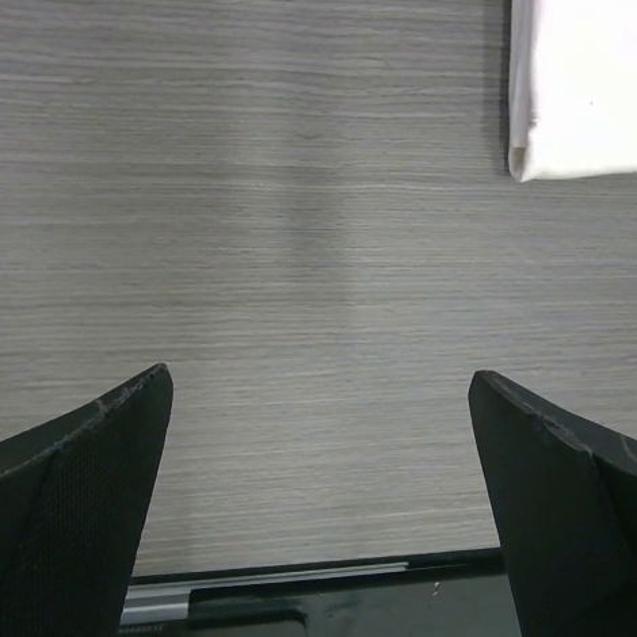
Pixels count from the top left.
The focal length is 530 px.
Give the straight-line distance between the cream cloth at column 636, row 77 and the tool tip. 0.236 m
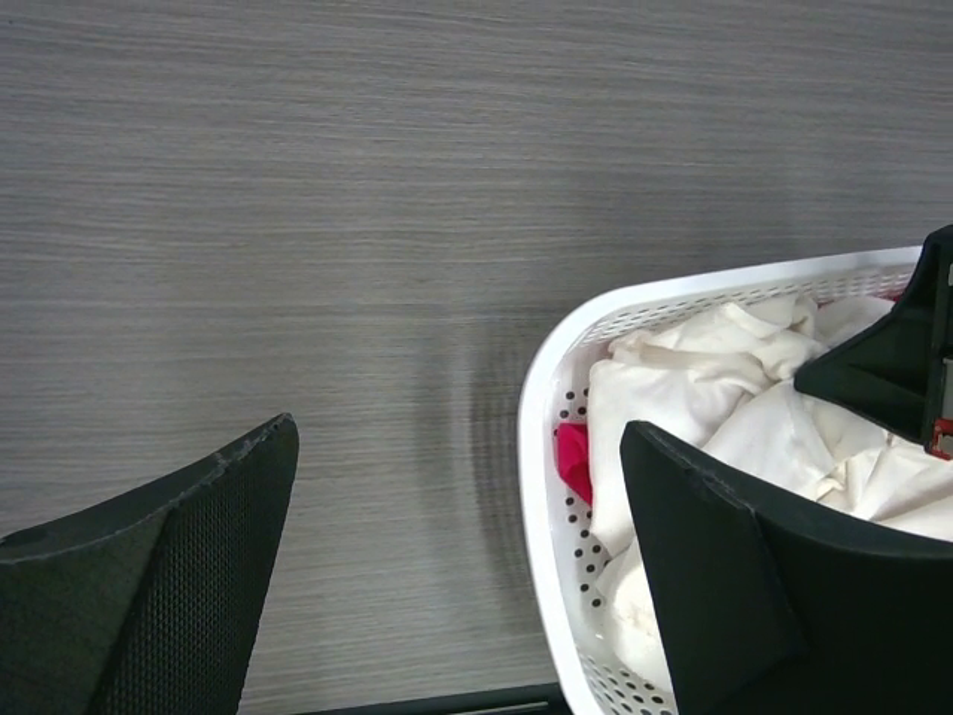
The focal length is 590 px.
Give the straight-line distance between the white lattice basket at column 568, row 559 and the tool tip. 0.239 m
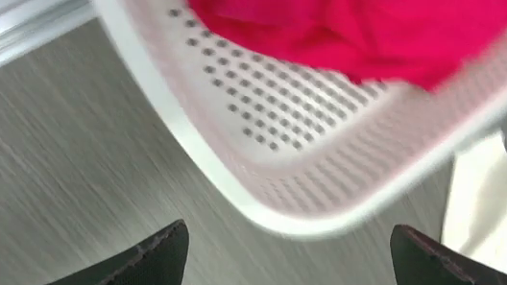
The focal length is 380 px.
Give the straight-line distance between the white lattice basket at column 307, row 150 and the tool tip. 0.162 m
